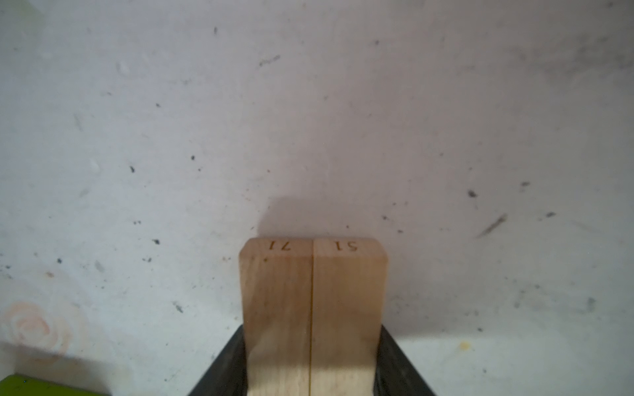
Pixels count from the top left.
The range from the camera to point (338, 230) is 86 mm.
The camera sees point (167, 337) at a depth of 108 mm.
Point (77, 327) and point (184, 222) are 86 mm apart.
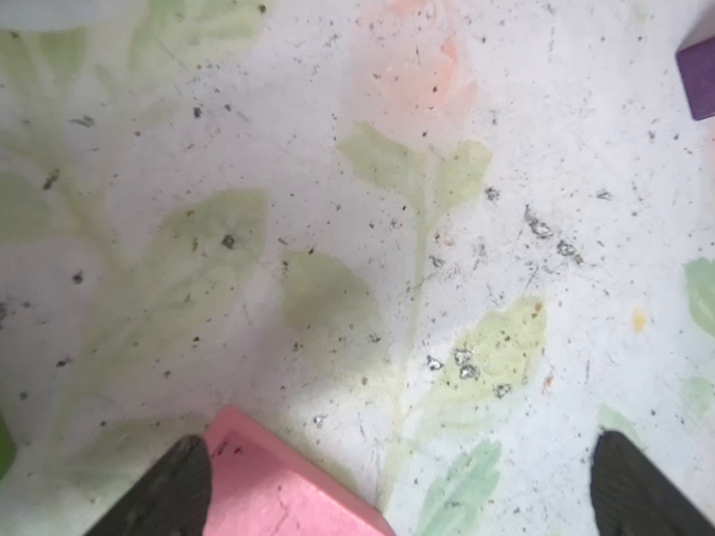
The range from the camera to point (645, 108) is 178 mm.
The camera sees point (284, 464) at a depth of 134 mm.
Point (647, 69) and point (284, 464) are 186 mm apart.
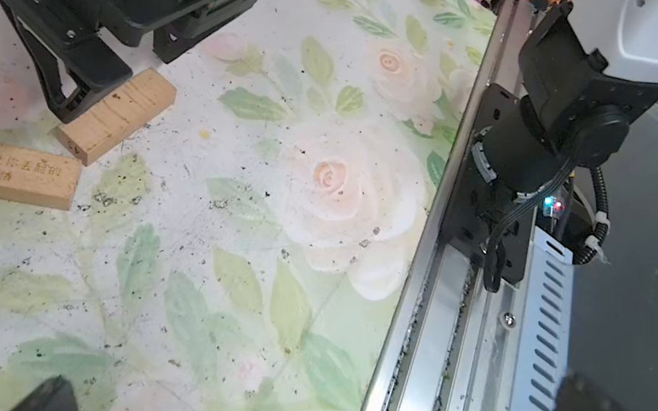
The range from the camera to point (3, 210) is 267 mm.
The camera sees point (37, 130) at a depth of 293 mm.
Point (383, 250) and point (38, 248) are 215 mm apart.
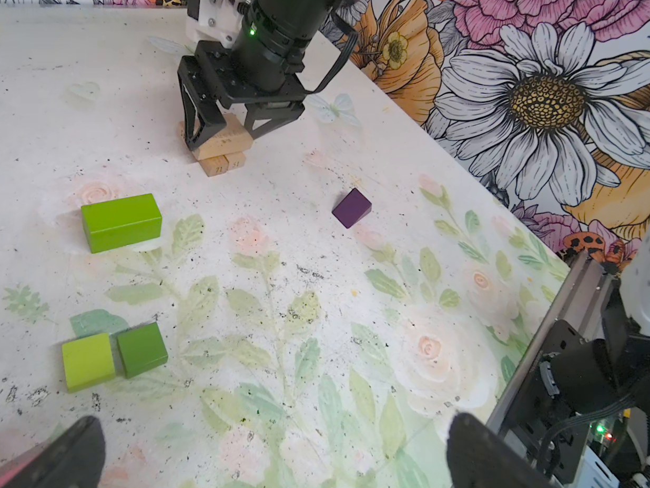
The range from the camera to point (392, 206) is 510 mm.
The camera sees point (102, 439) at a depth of 90 mm.
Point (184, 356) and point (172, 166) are 203 mm apart.
